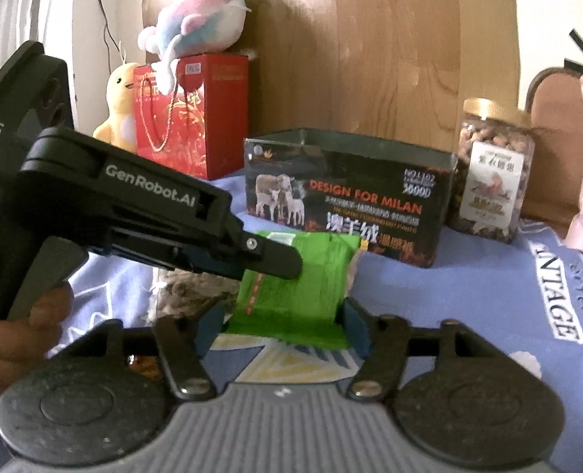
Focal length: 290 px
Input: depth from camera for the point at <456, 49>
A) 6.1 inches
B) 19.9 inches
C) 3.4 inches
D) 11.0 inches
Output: D)
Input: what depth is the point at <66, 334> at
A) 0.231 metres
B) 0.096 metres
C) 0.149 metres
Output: C)
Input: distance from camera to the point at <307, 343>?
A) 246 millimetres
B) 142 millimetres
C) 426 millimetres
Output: B)
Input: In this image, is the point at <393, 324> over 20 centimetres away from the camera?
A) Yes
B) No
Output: B)
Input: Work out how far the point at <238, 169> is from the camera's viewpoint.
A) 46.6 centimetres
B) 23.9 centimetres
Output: A)
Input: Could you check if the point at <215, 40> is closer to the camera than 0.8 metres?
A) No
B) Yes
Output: B)
